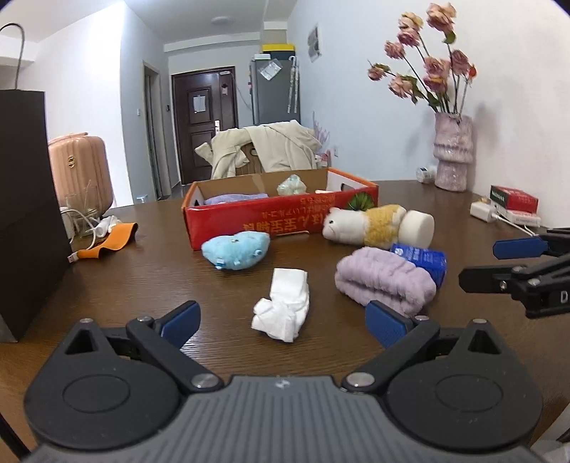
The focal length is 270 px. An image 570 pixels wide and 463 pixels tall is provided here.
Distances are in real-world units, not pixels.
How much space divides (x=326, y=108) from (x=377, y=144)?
917 millimetres

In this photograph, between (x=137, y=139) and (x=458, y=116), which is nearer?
(x=458, y=116)

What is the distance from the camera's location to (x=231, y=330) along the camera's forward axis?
0.239 m

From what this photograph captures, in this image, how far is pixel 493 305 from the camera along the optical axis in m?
0.227

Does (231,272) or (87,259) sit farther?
(87,259)

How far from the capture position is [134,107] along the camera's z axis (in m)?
2.531

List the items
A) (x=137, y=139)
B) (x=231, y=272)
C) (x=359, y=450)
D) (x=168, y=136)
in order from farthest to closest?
(x=168, y=136)
(x=137, y=139)
(x=231, y=272)
(x=359, y=450)

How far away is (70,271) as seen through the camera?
1.134 feet

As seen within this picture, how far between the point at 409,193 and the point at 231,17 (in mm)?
3838

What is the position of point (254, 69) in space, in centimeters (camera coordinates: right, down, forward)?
(-34.2, -193.4, 260.9)

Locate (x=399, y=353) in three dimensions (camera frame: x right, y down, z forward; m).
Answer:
(0.035, 0.035, 0.070)

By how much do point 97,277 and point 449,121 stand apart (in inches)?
35.30

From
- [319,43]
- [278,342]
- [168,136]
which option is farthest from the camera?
[168,136]

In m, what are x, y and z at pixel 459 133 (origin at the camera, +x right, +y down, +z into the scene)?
(0.502, -0.298, 0.598)

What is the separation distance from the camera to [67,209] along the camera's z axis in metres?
0.449

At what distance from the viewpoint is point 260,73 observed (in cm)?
263.8

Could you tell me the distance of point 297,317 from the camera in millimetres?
237

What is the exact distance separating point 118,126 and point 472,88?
9.542 feet

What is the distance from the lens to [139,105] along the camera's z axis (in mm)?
2671

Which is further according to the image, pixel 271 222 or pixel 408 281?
pixel 271 222

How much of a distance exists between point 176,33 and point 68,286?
14.511 ft

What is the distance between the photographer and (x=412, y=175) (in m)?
1.029

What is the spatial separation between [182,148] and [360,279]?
15.870ft
